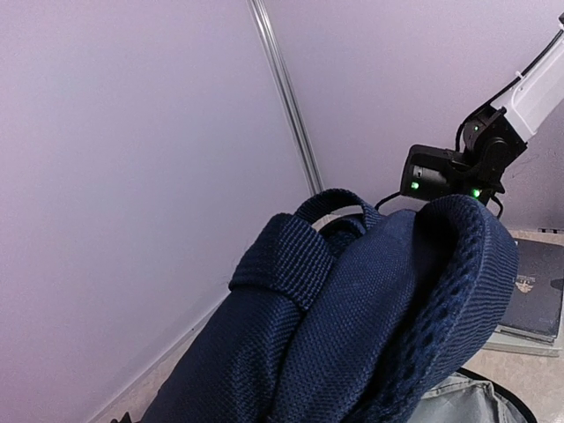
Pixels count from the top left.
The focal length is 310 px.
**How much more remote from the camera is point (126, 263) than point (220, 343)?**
46.8 centimetres

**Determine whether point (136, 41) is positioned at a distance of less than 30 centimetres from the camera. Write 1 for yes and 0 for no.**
0

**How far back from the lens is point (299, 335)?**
6.4 centimetres

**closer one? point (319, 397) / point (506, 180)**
point (319, 397)

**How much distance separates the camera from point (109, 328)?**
50.5 centimetres

